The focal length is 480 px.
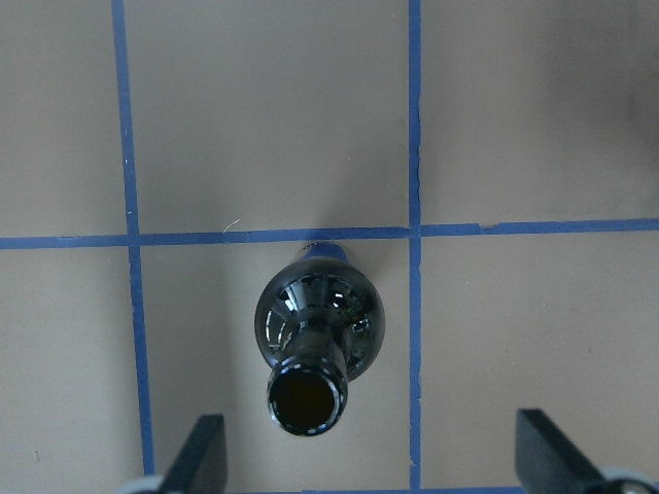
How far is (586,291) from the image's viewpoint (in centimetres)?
41.0

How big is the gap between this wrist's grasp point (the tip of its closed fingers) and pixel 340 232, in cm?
25.7

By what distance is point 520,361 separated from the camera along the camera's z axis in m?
0.418

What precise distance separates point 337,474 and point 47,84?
421 millimetres

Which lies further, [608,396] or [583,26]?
[608,396]

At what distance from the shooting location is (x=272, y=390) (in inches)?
6.48

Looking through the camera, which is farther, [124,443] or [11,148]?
[124,443]

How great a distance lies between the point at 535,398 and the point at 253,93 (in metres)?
0.361

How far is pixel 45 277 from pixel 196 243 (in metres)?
0.136

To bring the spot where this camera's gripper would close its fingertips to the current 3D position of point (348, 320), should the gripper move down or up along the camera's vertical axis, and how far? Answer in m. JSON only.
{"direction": "up", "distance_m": 0.021}

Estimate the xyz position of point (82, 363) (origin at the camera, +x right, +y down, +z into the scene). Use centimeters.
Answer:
(-22.4, 10.6, 42.1)

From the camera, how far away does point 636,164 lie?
1.307ft

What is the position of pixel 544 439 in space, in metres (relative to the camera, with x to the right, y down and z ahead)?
(0.055, 0.052, 0.126)

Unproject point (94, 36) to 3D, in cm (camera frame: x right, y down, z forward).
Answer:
(-20.0, -17.2, 39.2)

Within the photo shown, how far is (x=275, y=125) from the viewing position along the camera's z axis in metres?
0.398

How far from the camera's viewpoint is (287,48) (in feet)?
1.284

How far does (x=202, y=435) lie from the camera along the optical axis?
5.10 inches

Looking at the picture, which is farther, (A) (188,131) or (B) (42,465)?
(B) (42,465)

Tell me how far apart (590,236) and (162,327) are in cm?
37.8

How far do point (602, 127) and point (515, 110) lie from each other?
0.075 metres

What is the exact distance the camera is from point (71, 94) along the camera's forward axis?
397 millimetres

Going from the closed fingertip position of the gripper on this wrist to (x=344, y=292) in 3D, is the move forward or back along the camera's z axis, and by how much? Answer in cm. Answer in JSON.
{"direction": "forward", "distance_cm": 9.2}

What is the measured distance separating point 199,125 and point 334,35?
0.439 feet

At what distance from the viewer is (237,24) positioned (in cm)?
38.9

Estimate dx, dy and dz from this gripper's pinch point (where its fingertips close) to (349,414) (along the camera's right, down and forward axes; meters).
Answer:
(0.002, 0.092, 0.265)
